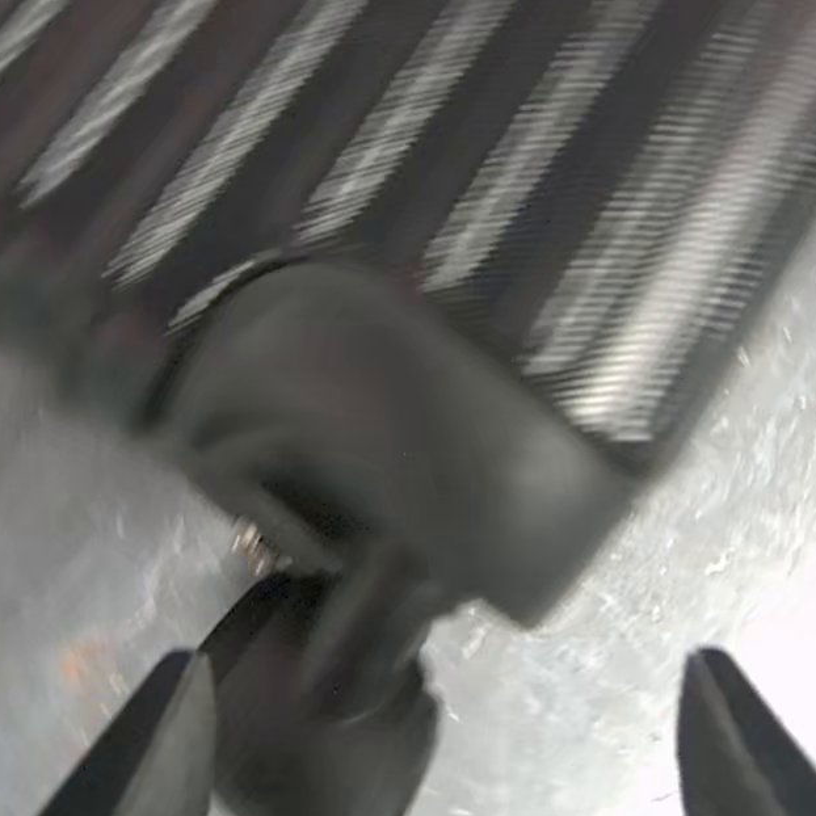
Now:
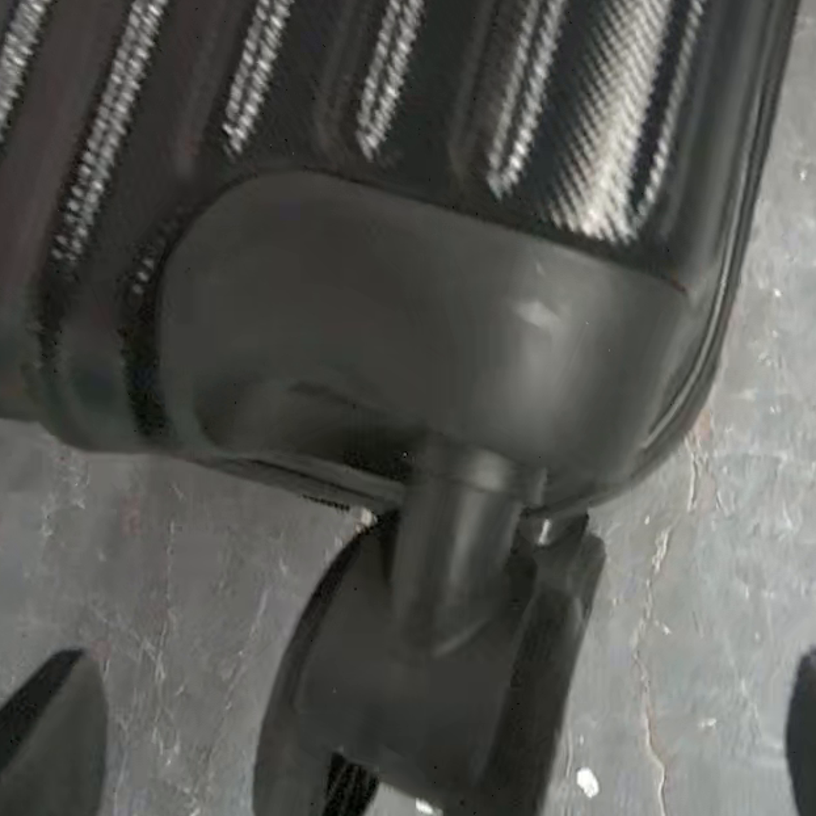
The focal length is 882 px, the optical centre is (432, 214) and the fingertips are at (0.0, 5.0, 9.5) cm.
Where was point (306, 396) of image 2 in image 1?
[293, 449]
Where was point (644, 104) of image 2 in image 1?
[669, 340]
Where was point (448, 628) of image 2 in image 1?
[353, 707]
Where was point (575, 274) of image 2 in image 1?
[567, 458]
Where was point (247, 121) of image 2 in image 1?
[335, 217]
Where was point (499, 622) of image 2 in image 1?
[388, 712]
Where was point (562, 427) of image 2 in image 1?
[511, 578]
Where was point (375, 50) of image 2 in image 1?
[460, 212]
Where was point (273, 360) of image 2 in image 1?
[286, 417]
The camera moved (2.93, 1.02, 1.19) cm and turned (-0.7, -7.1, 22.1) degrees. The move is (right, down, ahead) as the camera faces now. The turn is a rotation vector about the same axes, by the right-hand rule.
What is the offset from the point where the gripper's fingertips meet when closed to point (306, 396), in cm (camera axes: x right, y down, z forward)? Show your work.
Same point in image 1: (293, 449)
Lens distortion: small
With the camera's turn undone = (293, 449) rotated by (0.7, 7.1, -22.1) degrees = (496, 450)
Shift in x = 496 - 306 = 190 px
Pixels from centre = 496 - 432 = 64 px
Depth = (focal length * move right - pixels from centre * move ahead) / shift = (882 * 2.93 - 64 * 1.19) / 190 = (2584.26 - 76.16) / 190 = 2508.1 / 190 = 13.2 cm
Right of the camera = (x - centre x) * depth / focal length = (306 - 432) * 13.2 / 882 = -1.9 cm
Down from the camera = (y - centre y) * depth / focal length = (396 - 214) * 13.2 / 882 = 2.7 cm
From the fingertips = (right, down, depth) - fingertips = (-1.9, 2.7, 13.2) - (0.0, 5.0, 9.5) = (-1.9, -2.3, 3.7) cm
Between the fingers? no
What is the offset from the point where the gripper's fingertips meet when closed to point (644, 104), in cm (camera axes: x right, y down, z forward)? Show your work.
Same point in image 1: (669, 340)
Lens distortion: small
With the camera's turn undone = (669, 340) rotated by (0.7, 7.1, -22.1) degrees = (818, 211)
Shift in x = 818 - 644 = 174 px
Pixels from centre = 818 - 432 = 386 px
Depth = (focal length * move right - pixels from centre * move ahead) / shift = (882 * 2.93 - 386 * 1.19) / 174 = (2584.26 - 459.34) / 174 = 2124.92 / 174 = 12.2 cm
Right of the camera = (x - centre x) * depth / focal length = (644 - 432) * 12.2 / 882 = 2.9 cm
Down from the camera = (y - centre y) * depth / focal length = (104 - 214) * 12.2 / 882 = -1.5 cm
From the fingertips = (right, down, depth) - fingertips = (2.9, -1.5, 12.2) - (0.0, 5.0, 9.5) = (2.9, -6.5, 2.7) cm
Between the fingers? no
